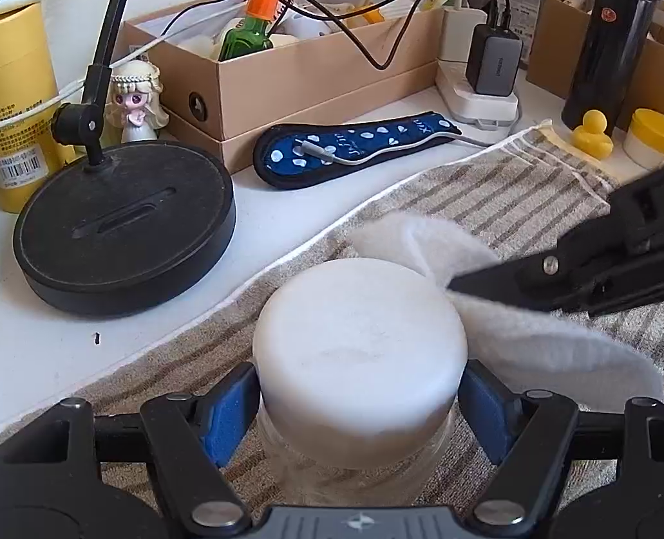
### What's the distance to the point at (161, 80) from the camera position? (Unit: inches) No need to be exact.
approximately 14 in

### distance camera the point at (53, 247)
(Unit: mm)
approximately 268 mm

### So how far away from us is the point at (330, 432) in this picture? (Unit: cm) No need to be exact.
approximately 11 cm

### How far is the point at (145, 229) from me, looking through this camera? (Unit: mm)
approximately 281 mm

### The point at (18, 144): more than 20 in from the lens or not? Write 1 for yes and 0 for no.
0

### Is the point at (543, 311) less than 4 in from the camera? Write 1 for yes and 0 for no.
0

